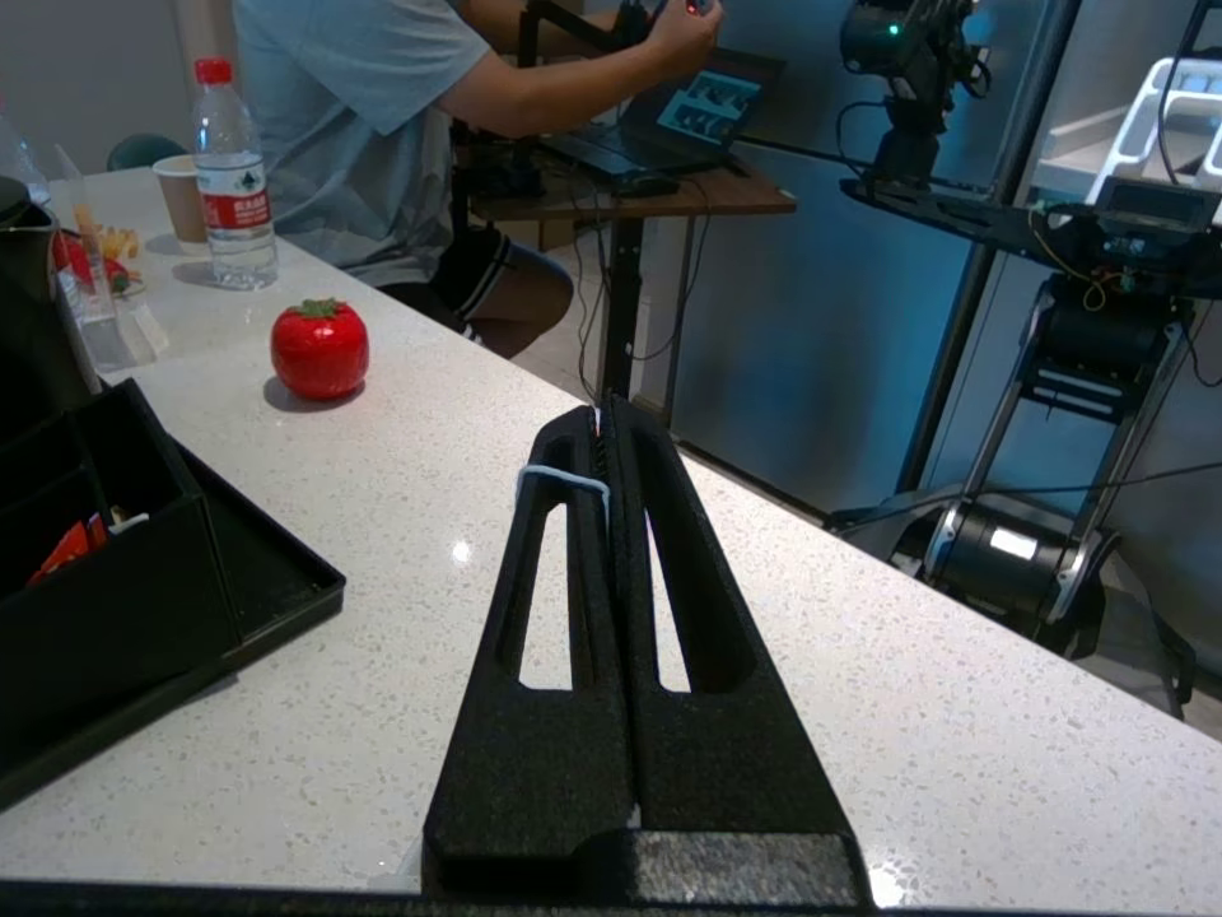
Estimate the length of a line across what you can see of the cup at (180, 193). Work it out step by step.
Physical span: about 9.5 cm
Opposite edges: (170, 157), (195, 242)
Span in the image = sqrt((195 - 170)^2 + (242 - 157)^2) = 89 px
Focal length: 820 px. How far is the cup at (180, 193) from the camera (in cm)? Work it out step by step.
Depth = focal length * physical span / span in the image = 820 * 9.5 / 89 = 87.5 cm
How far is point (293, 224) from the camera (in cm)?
125.7
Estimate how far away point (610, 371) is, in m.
1.666
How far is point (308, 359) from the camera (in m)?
0.618
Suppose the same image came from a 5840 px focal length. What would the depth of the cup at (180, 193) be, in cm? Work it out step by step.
Depth = focal length * physical span / span in the image = 5840 * 9.5 / 89 = 623.4 cm
